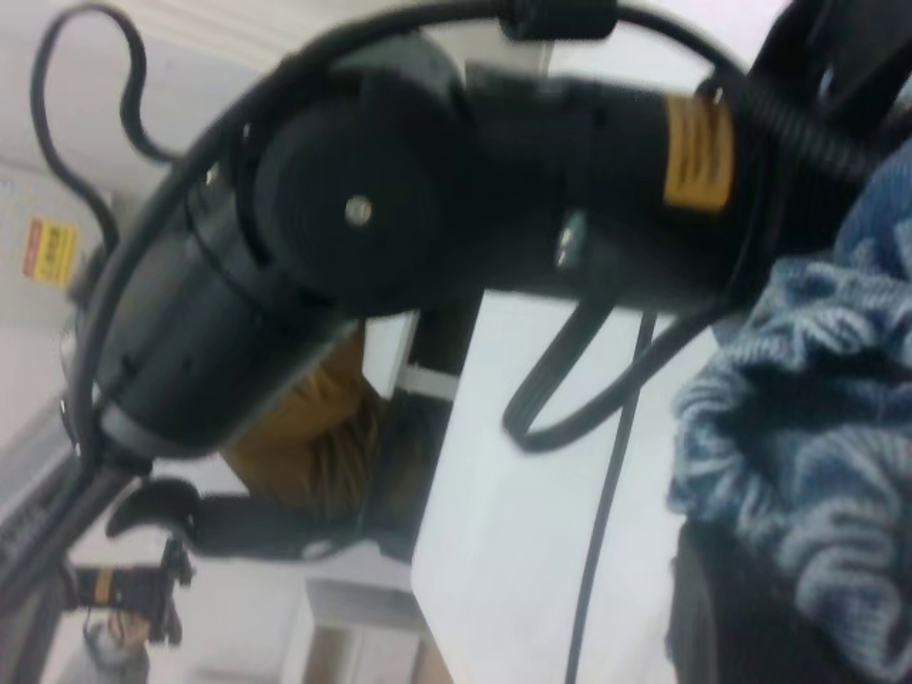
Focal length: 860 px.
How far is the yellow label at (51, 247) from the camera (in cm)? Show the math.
Actual size: about 21.9 cm
Endpoints: (44, 282), (57, 222)
Size in the image = sqrt((57 - 44)^2 + (282 - 222)^2) = 61 px
Distance = focal length * actual size / size in the image = 860 * 21.9 / 61 = 308.8 cm
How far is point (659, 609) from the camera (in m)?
0.456
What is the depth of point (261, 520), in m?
2.203
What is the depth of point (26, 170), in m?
3.031
